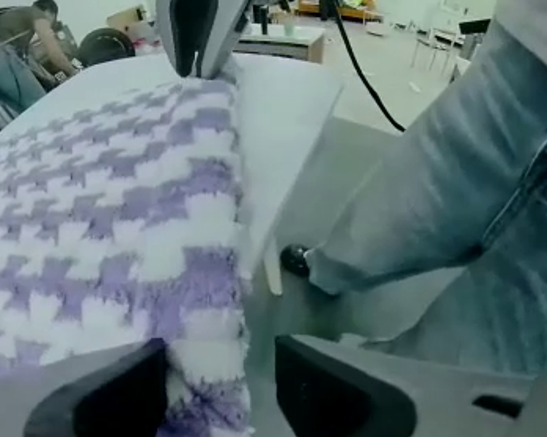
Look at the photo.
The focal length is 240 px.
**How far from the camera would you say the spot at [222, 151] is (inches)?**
5 in

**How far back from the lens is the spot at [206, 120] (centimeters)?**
13 cm

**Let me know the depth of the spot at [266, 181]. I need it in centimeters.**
15 cm

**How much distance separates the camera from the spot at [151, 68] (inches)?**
12 in

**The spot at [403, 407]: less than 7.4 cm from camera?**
yes

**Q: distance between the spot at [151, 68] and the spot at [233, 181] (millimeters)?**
320 mm

